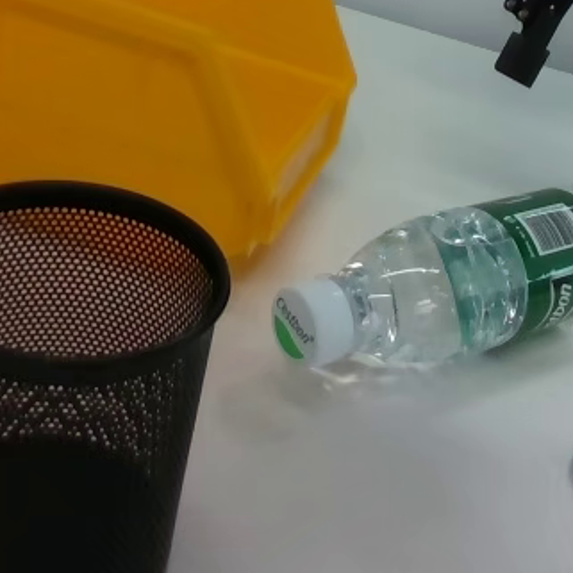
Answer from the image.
A gripper closing on the white cap needs an opening of about thirty millimetres.
Of the pen holder and the yellow trash can, nearest the camera position is the pen holder.
Between the yellow trash can at (20,20) and the white cap at (313,322), the distance is one hundred sixty millimetres.
